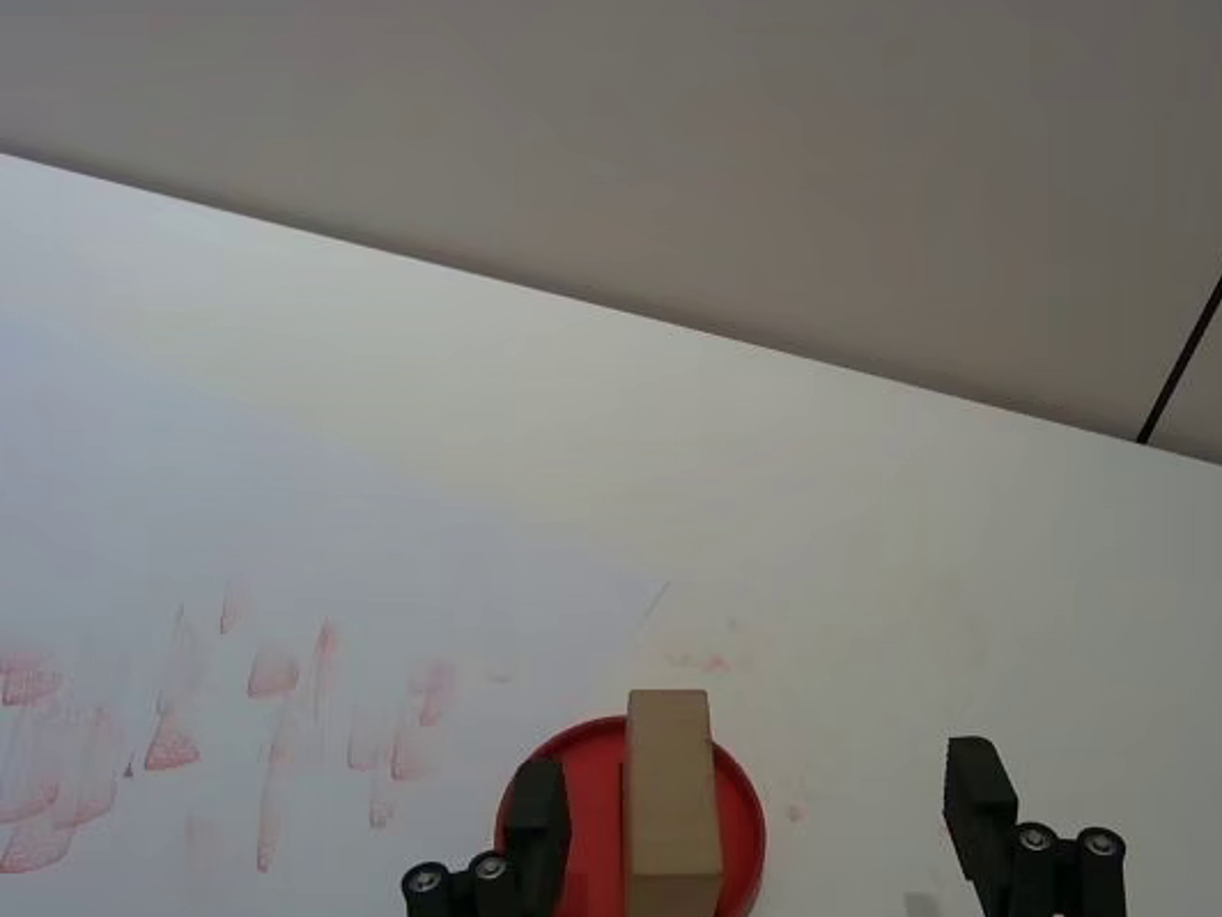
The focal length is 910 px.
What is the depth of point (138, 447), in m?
0.308
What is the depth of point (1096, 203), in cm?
33.8
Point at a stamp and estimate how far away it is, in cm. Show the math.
Location: (669, 810)
Endpoints: (625, 815), (717, 815)
Span in the image = 717 - 625 = 92 px
Real span ≈ 1.9 cm
Distance from the camera = focal length * real span / span in the image = 910 * 1.9 / 92 = 18.8 cm
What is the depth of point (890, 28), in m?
0.318
